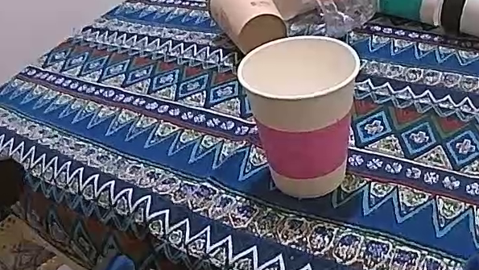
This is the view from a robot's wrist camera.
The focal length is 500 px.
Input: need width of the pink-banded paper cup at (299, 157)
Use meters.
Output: The real width of the pink-banded paper cup at (299, 157) is roughly 0.060 m.
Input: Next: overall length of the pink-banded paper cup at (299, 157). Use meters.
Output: Along its longest axis, the pink-banded paper cup at (299, 157) measures 0.106 m.
